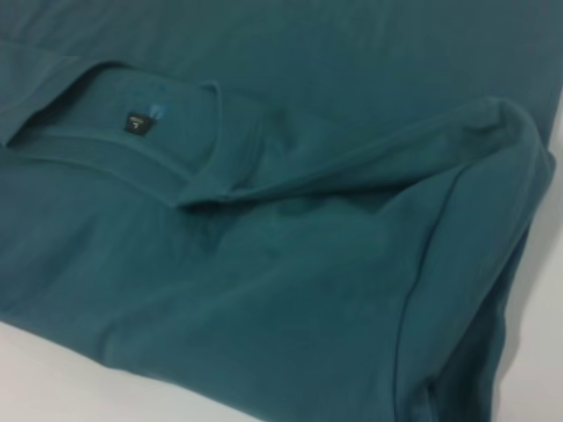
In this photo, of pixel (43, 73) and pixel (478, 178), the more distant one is pixel (43, 73).
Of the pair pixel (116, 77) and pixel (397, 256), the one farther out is pixel (116, 77).
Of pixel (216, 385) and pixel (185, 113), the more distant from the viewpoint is pixel (185, 113).
